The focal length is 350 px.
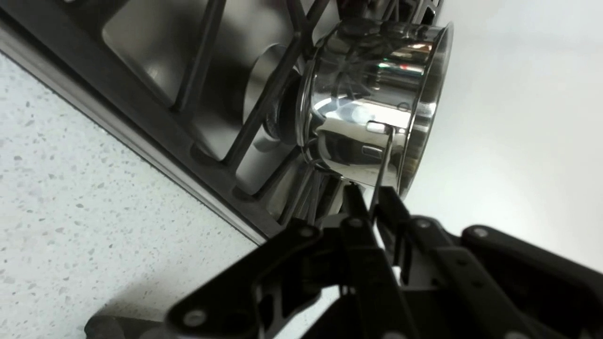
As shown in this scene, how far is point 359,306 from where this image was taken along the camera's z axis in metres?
0.078

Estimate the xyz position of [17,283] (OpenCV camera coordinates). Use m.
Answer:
(-0.150, 0.059, 0.182)

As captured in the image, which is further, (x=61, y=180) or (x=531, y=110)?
(x=531, y=110)

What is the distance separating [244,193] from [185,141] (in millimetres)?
91

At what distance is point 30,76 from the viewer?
0.160 metres

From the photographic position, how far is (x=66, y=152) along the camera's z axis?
0.185 metres

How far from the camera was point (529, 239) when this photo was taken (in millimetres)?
544

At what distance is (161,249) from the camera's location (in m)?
0.272

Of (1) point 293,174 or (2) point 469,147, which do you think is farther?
(2) point 469,147

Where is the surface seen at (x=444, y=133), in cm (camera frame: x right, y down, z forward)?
(25.8, -6.8, 63.2)

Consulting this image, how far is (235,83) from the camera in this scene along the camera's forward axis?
0.344m

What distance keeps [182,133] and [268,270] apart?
0.408 ft

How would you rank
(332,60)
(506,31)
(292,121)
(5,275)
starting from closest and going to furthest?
(5,275) < (332,60) < (292,121) < (506,31)

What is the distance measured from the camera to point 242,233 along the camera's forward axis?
1.232ft

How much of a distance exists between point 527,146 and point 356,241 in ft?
1.943

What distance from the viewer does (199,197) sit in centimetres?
28.3

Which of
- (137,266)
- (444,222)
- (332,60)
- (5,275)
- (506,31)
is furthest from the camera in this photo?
(506,31)

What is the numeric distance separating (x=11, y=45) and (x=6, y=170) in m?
0.059

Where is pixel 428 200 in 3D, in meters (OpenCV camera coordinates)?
(0.217, 0.051, 0.602)

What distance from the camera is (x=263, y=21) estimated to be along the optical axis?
13.86 inches

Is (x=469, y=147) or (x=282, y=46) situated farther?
(x=469, y=147)

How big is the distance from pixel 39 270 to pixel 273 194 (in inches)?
7.66

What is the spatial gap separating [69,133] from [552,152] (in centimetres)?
65.6
